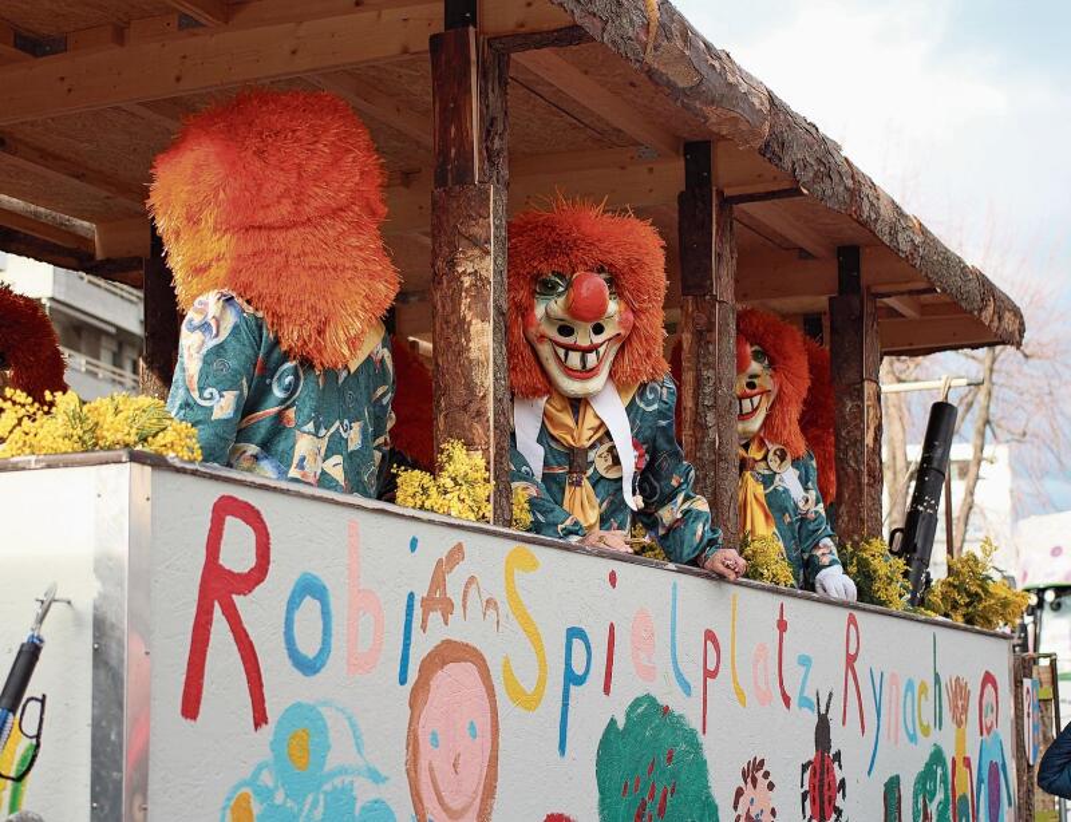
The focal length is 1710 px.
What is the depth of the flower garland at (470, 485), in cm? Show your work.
Endpoints: (392, 470), (528, 500)
Real size ≈ 36.6 cm
Size in pixels = √((528 - 392)² + (500 - 470)²) = 139 px
Depth = focal length · real size / size in pixels = 1710 · 36.6 / 139 = 450.3 cm
